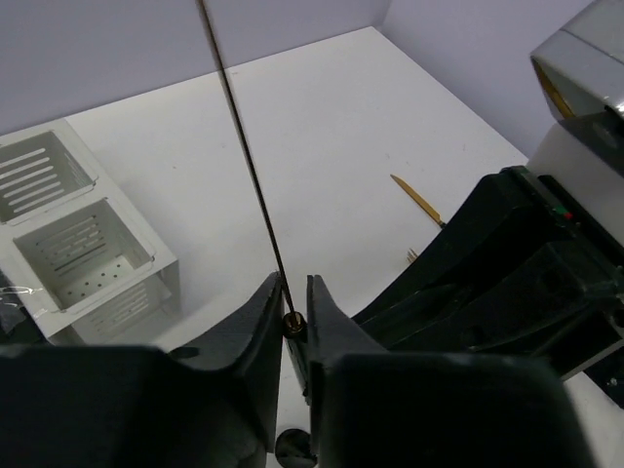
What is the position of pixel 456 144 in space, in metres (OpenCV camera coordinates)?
(0.281, -0.176, 0.730)

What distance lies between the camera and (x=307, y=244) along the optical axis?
522 millimetres

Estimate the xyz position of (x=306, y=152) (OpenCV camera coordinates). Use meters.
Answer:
(-0.006, -0.134, 0.609)

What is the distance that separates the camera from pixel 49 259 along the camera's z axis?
0.34m

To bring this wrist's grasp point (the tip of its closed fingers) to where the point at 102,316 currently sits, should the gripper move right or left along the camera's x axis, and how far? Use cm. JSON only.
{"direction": "left", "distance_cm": 17.3}

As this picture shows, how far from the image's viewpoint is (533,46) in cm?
70.6

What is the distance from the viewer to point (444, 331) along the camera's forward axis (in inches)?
5.92

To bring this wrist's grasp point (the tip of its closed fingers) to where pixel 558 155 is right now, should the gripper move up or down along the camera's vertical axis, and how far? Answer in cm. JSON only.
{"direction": "up", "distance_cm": 4.8}

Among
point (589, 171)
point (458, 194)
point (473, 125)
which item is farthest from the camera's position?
point (473, 125)

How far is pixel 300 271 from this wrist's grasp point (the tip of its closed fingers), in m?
0.35

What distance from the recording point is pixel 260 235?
1.667 ft

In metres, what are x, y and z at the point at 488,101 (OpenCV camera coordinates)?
(0.382, -0.288, 0.810)

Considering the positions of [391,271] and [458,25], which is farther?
[458,25]

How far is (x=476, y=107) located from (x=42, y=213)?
0.83 meters

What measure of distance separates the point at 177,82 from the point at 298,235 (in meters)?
0.33

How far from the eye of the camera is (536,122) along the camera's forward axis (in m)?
0.76

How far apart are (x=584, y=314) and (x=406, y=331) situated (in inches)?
2.82

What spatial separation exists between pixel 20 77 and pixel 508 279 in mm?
556

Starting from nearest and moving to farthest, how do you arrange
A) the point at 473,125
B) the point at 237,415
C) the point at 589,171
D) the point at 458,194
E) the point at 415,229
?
the point at 237,415 → the point at 589,171 → the point at 415,229 → the point at 458,194 → the point at 473,125

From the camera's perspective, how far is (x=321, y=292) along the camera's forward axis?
0.399ft

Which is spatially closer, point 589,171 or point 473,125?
point 589,171

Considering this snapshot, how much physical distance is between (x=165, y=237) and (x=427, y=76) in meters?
0.66

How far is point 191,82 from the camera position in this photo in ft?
2.03

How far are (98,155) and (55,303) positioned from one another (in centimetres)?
28.9

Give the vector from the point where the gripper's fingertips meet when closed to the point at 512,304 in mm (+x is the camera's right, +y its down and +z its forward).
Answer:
(76, 6, -17)

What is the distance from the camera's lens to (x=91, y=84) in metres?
0.51

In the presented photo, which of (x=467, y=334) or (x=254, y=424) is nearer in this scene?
(x=254, y=424)
